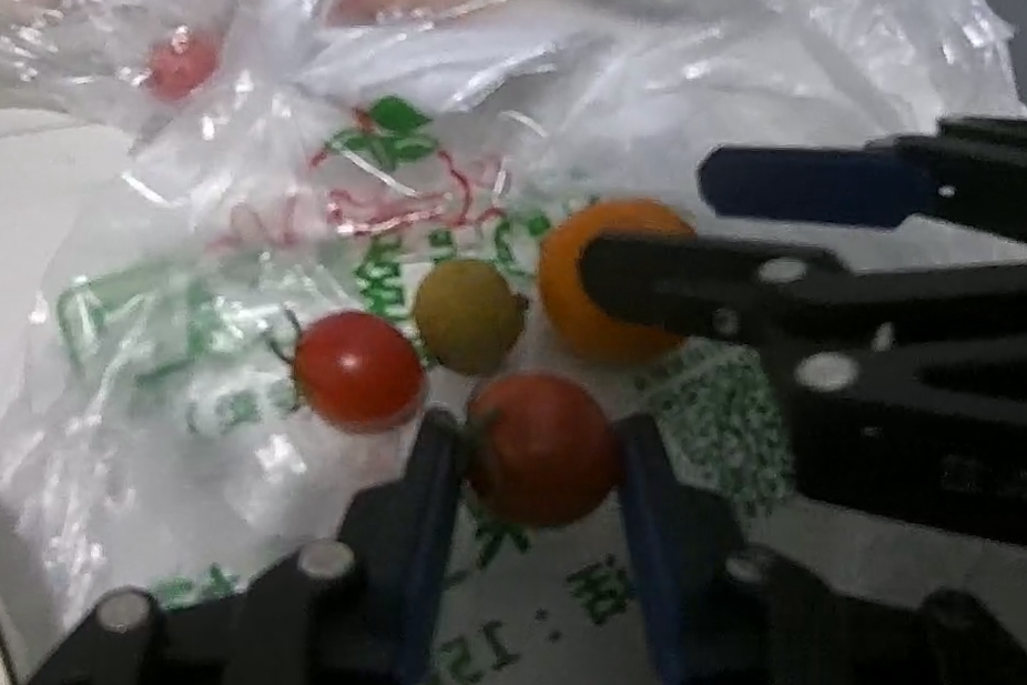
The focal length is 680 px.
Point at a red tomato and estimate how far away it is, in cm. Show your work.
Location: (362, 378)
Opposite edges: (330, 316), (387, 429)
Size in the image = √((387 − 330)² + (429 − 316)²) = 127 px
Actual size ≈ 2.8 cm
Depth = focal length × actual size ÷ size in the image = 680 × 2.8 ÷ 127 = 15.0 cm
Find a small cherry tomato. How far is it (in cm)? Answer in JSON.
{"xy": [183, 61], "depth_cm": 21.4}
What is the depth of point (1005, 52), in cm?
15.8
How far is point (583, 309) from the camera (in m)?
0.153
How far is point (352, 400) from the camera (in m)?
0.139
